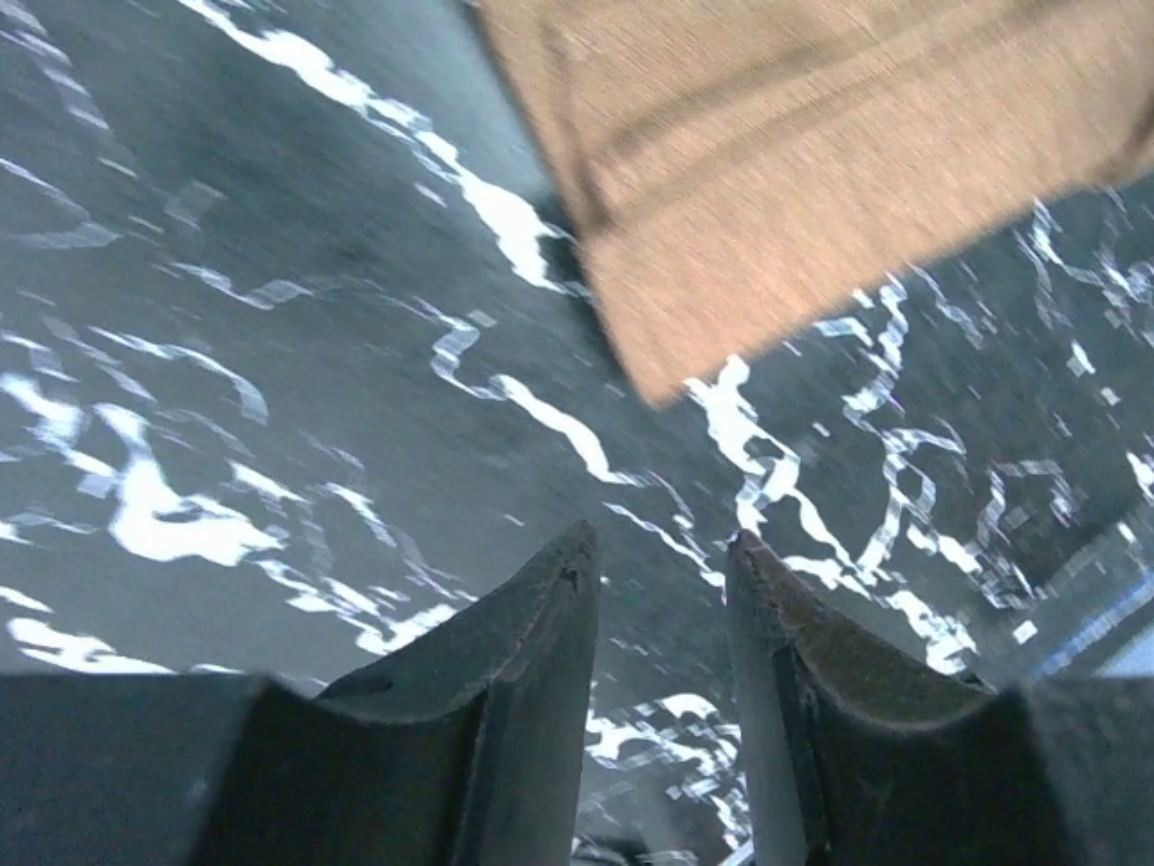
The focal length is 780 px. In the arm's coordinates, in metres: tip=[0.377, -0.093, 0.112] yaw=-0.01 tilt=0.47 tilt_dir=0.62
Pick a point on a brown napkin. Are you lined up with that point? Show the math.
Brown napkin: pixel (794, 143)
Spot straight below the gripper: (531, 321)
Gap right in the picture ~ 0.076 m
Gap up in the picture ~ 0.046 m
Picture right, in the arm's axes = (cos(yaw), sin(yaw)) = (cos(-0.01), sin(-0.01)) = (1.000, -0.010)
Picture up, in the arm's axes = (-sin(yaw), cos(yaw)) = (0.010, 1.000)
Move = gap right * picture right + gap up * picture up = 0.076 * (1.000, -0.010) + 0.046 * (0.010, 1.000) = (0.076, 0.045) m
Target = tip + move = (0.377, -0.093) + (0.076, 0.045) = (0.453, -0.048) m
Length of the move = sqrt(0.076**2 + 0.045**2) = 0.088 m
Lined up (within 0.02 m)? 0.088 >= 0.02, so no
